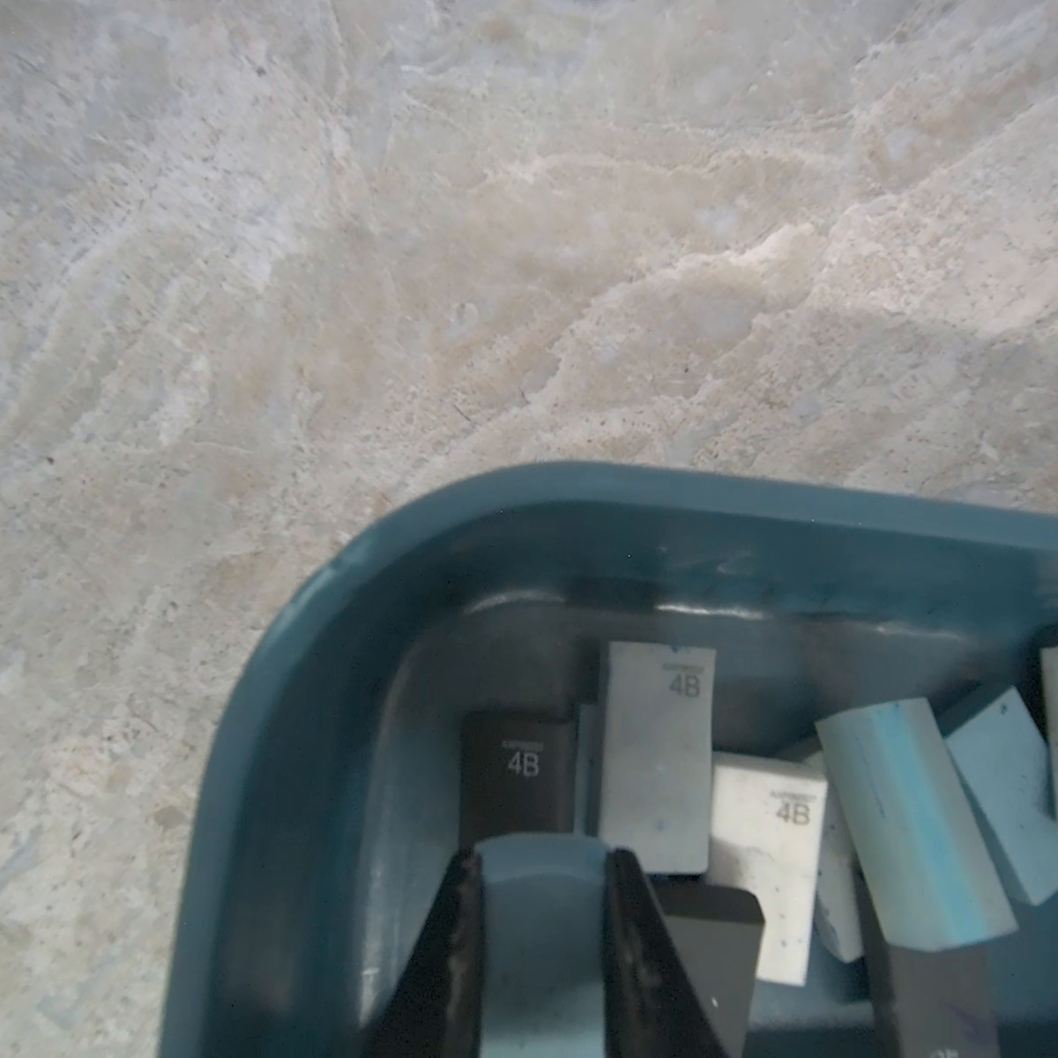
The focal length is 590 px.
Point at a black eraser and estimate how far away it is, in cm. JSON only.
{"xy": [523, 775], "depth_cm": 12.7}
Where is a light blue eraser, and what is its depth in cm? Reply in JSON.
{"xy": [540, 924], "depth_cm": 8.4}
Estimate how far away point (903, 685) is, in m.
0.16
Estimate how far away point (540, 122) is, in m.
0.16
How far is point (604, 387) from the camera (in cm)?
15.4
